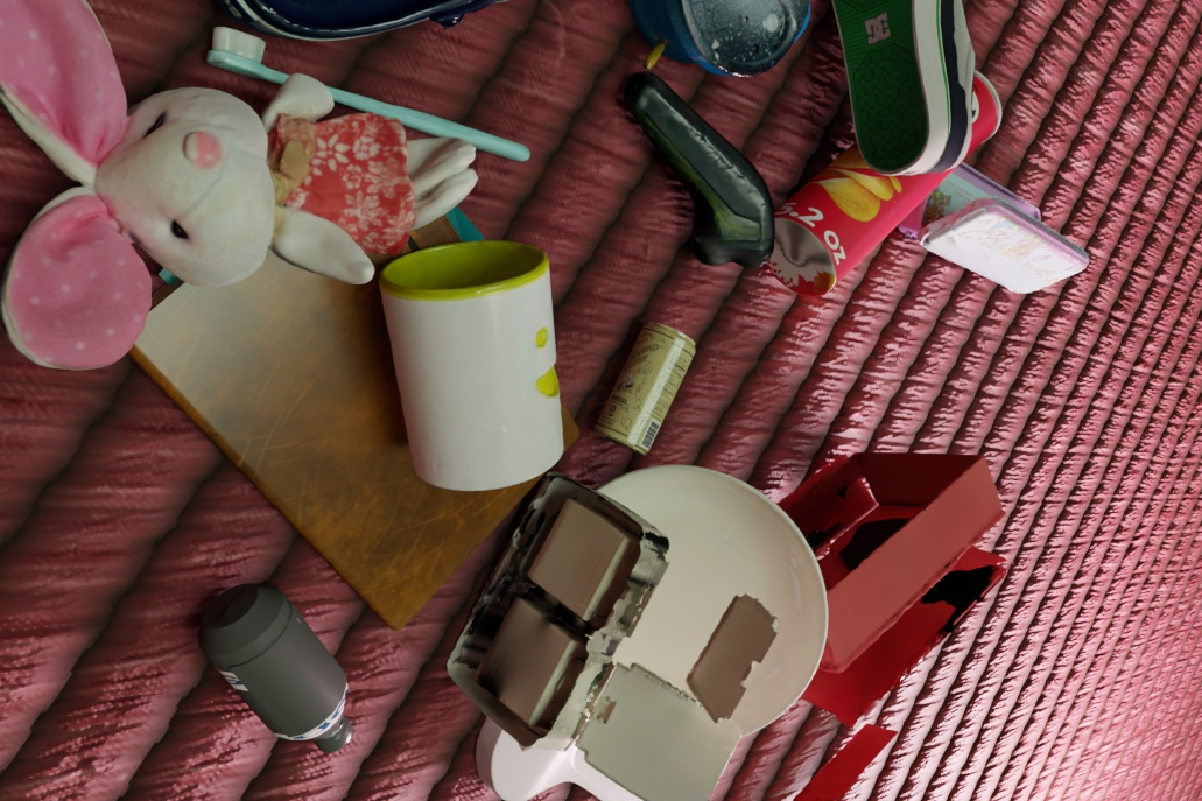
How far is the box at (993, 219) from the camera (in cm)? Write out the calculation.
Opposite edges: (937, 187), (1076, 275)
Physical size across the line of sight ≈ 14.3 cm
Size in the image = √((1076 − 937)² + (275 − 187)²) = 165 px
Focal length ≈ 1070 px
Depth = focal length × physical size / size in the image = 1070 × 14.3 / 165 = 92.7 cm
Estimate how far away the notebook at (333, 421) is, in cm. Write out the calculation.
Opposite edges: (182, 284), (456, 569)
Physical size across the line of sight ≈ 20.9 cm
Size in the image = √((456 − 182)² + (569 − 284)²) = 395 px
Depth = focal length × physical size / size in the image = 1070 × 20.9 / 395 = 56.6 cm
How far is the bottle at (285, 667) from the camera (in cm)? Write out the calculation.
Opposite edges: (217, 594), (346, 744)
Physical size across the line of sight ≈ 10.1 cm
Size in the image = √((346 − 217)² + (744 − 594)²) = 198 px
Depth = focal length × physical size / size in the image = 1070 × 10.1 / 198 = 54.6 cm
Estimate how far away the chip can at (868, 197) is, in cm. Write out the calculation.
Opposite edges: (775, 276), (987, 78)
Physical size across the line of sight ≈ 21.4 cm
Size in the image = √((987 − 775)² + (276 − 78)²) = 290 px
Depth = focal length × physical size / size in the image = 1070 × 21.4 / 290 = 79.0 cm
